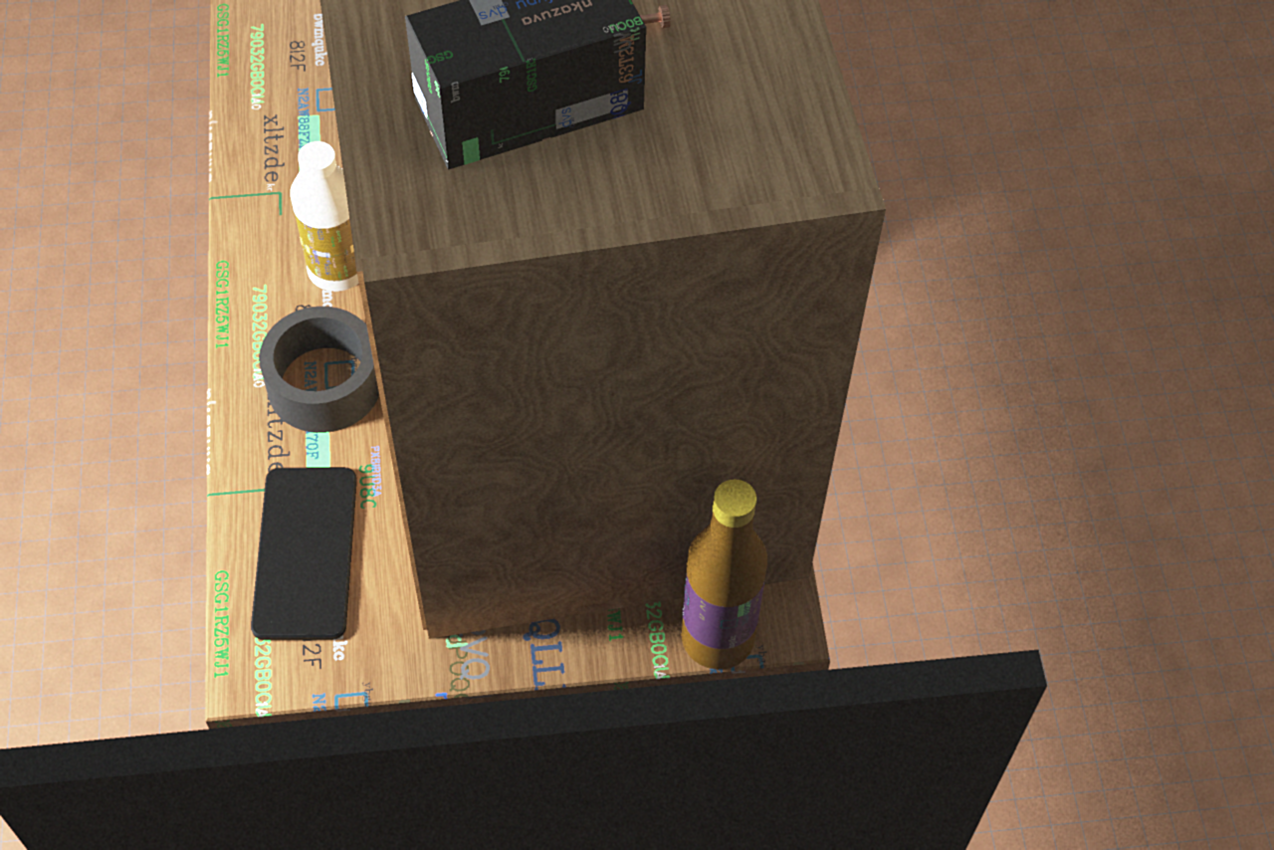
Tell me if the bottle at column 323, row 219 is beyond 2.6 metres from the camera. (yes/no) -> No.
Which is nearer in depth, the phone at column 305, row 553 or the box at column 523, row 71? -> box
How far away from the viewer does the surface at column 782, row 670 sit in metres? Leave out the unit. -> 1.55
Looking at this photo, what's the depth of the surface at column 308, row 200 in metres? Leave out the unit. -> 1.63
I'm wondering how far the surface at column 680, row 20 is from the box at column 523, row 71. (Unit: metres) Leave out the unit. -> 0.16
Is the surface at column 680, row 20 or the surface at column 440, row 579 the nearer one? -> surface at column 680, row 20
